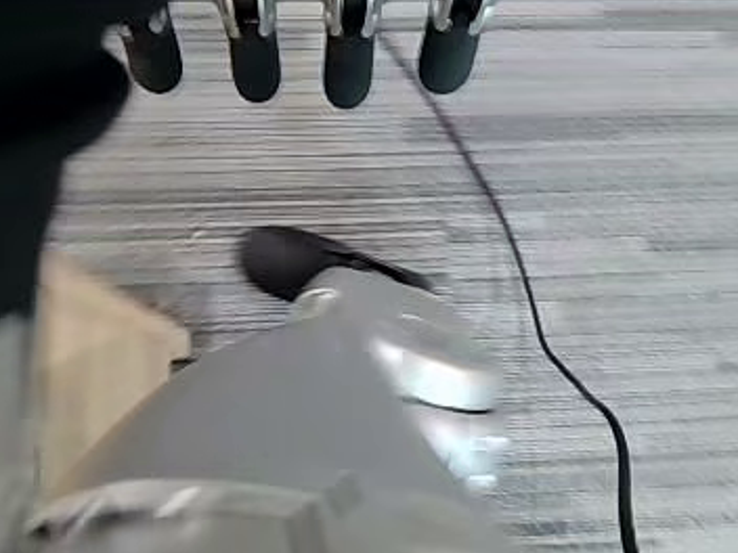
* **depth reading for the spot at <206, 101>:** 62.6 centimetres.
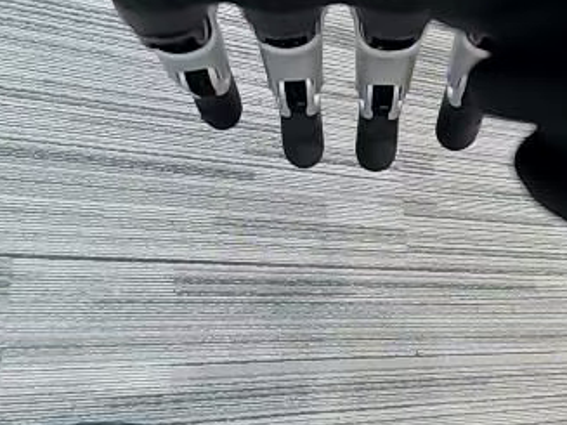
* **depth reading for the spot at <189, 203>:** 61.9 centimetres.
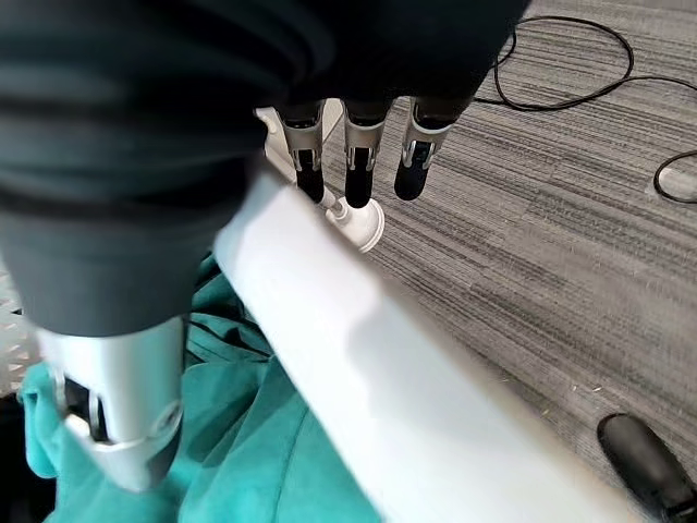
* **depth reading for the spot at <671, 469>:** 42.2 centimetres.
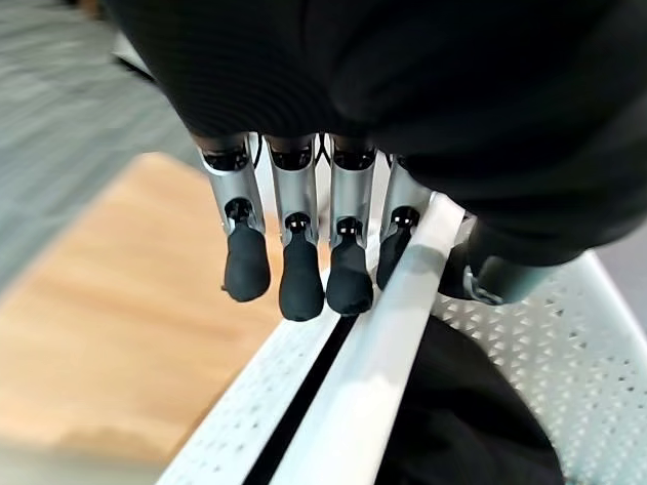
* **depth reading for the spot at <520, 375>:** 23.4 centimetres.
